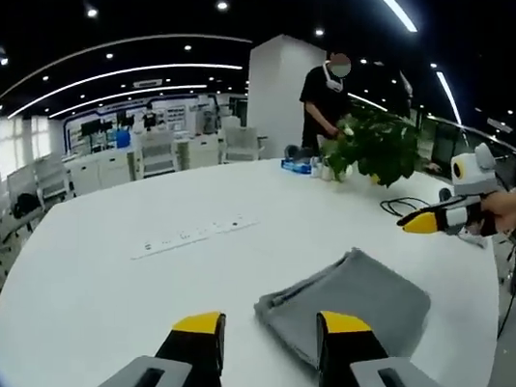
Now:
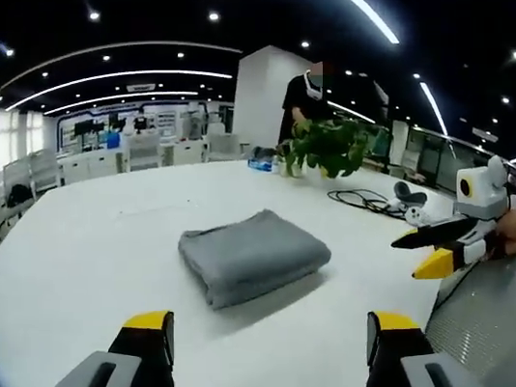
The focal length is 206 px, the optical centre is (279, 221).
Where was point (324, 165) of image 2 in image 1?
[376, 172]
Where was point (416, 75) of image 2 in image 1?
[433, 65]
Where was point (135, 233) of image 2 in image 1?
[180, 283]
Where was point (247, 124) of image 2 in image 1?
[263, 117]
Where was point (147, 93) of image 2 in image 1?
[154, 88]
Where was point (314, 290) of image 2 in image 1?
[417, 342]
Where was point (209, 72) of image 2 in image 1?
[218, 64]
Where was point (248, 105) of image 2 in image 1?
[262, 97]
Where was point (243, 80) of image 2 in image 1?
[255, 71]
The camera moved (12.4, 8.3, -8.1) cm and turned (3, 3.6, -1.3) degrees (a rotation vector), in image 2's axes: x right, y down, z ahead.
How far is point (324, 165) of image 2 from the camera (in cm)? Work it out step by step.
Match in image 1: (376, 172)
Lens distortion: too large to triangulate
Depth: about 73.1 cm
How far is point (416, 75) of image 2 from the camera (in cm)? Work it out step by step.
Match in image 1: (433, 65)
Lens distortion: too large to triangulate
Depth: about 258.8 cm
